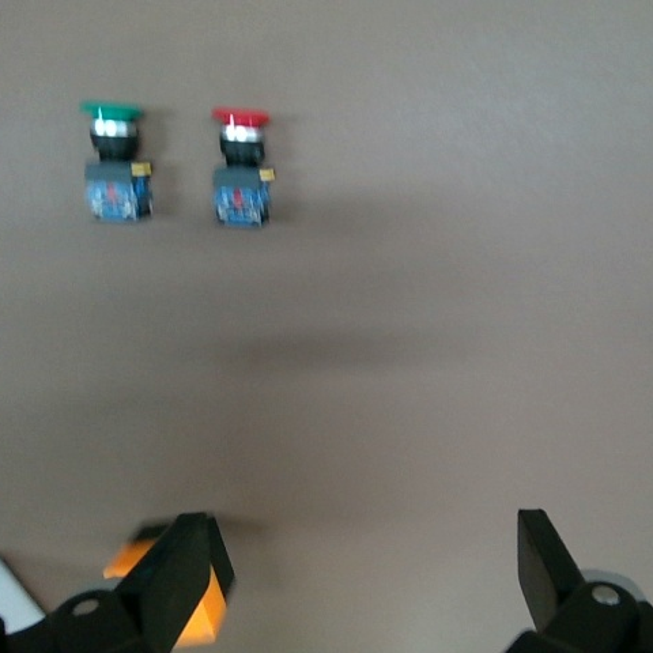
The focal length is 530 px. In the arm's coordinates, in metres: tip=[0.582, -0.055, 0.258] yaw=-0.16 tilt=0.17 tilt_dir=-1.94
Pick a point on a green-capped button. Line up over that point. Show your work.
Green-capped button: pixel (117, 170)
Spot straight below the gripper: (392, 310)
Offset right in the image ≈ -0.192 m
Offset up in the image ≈ 0.109 m
Image right, in the arm's axes = (cos(yaw), sin(yaw)) = (cos(-0.16), sin(-0.16)) = (0.987, -0.159)
Image up, in the arm's axes = (-sin(yaw), cos(yaw)) = (0.159, 0.987)
Move = offset right × image right + offset up × image up = -0.192 × (0.987, -0.159) + 0.109 × (0.159, 0.987) = (-0.172, 0.138) m
New position = tip + move = (0.582, -0.055) + (-0.172, 0.138) = (0.410, 0.083) m
Distance to move = √((-0.172)² + 0.138²) = 0.221 m
Lined up before the move (within 0.02 m)? 0.221 ≥ 0.02, so no
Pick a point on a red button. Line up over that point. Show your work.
Red button: pixel (241, 170)
Spot straight below the gripper: (392, 310)
Offset right in the image ≈ -0.104 m
Offset up in the image ≈ 0.108 m
Image right, in the arm's axes = (cos(yaw), sin(yaw)) = (cos(-0.16), sin(-0.16)) = (0.987, -0.159)
Image up, in the arm's axes = (-sin(yaw), cos(yaw)) = (0.159, 0.987)
Move = offset right × image right + offset up × image up = -0.104 × (0.987, -0.159) + 0.108 × (0.159, 0.987) = (-0.085, 0.123) m
New position = tip + move = (0.582, -0.055) + (-0.085, 0.123) = (0.497, 0.068) m
Distance to move = √((-0.085)² + 0.123²) = 0.150 m
Lined up before the move (within 0.02 m)? 0.150 ≥ 0.02, so no
